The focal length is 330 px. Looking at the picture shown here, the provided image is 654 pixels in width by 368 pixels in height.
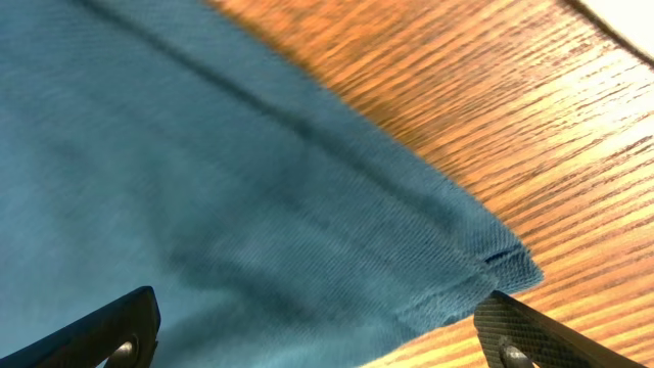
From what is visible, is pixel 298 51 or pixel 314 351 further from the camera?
pixel 314 351

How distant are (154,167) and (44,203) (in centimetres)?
3.9

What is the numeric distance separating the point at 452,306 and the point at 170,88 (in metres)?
0.100

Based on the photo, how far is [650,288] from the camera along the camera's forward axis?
3.93 inches

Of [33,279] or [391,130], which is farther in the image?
[33,279]

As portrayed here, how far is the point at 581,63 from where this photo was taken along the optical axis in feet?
0.231

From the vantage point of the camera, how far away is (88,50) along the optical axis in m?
0.074

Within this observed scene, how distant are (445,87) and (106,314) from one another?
91 millimetres

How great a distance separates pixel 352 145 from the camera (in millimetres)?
82

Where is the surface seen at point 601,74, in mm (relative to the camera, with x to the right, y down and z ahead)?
(60, -24, 71)

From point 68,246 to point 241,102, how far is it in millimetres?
77

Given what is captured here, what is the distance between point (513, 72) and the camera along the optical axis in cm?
7.2

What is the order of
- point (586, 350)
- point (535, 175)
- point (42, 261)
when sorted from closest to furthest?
point (586, 350), point (535, 175), point (42, 261)

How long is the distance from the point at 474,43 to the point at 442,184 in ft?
0.111

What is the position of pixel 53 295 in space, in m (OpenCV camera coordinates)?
(-0.094, 0.039, 0.115)

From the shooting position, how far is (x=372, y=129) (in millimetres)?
79

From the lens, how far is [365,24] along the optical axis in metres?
0.069

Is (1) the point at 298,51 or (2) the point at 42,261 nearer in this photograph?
(1) the point at 298,51

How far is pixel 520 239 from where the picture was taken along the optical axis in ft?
0.307

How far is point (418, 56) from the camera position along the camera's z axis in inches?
2.81

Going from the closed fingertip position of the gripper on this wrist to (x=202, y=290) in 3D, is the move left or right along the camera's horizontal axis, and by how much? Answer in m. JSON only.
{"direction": "left", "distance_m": 0.040}

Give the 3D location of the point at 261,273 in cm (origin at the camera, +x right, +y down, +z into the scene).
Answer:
(-1.9, 2.8, 10.2)

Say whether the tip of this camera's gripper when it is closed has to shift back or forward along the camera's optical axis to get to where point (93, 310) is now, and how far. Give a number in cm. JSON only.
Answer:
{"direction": "forward", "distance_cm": 2.2}

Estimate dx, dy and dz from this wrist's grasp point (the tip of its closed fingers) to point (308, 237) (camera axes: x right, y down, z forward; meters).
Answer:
(-0.004, -0.019, 0.001)

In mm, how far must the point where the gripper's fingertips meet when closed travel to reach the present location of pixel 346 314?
15

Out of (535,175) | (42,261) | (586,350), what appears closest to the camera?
(586,350)

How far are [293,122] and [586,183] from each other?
76 mm
